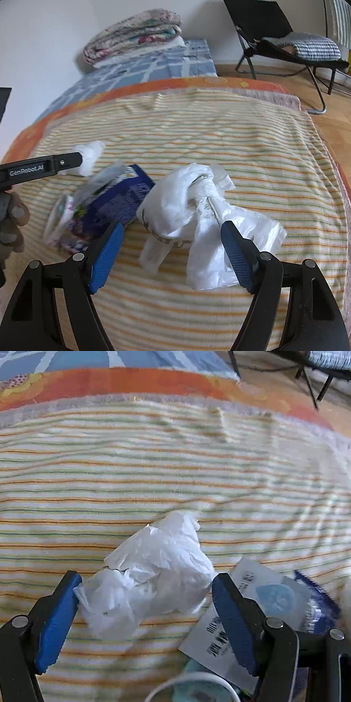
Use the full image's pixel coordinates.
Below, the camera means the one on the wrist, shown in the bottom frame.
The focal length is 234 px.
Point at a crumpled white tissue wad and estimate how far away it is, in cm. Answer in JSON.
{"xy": [155, 575], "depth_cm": 11.2}
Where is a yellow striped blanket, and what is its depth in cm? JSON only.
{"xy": [68, 488], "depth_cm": 16.4}
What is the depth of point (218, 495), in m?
0.177
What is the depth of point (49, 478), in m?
0.167
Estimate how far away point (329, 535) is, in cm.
17.1
